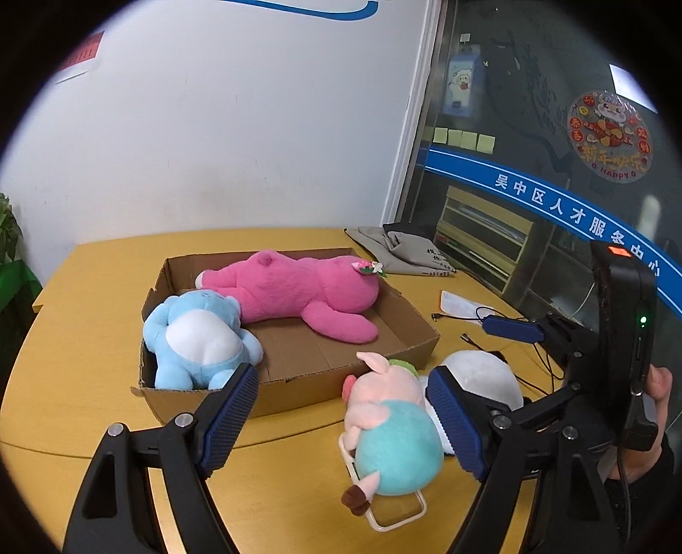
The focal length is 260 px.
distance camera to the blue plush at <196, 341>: 26.9 centimeters
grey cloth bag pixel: <409, 252>
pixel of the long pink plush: <299, 290>
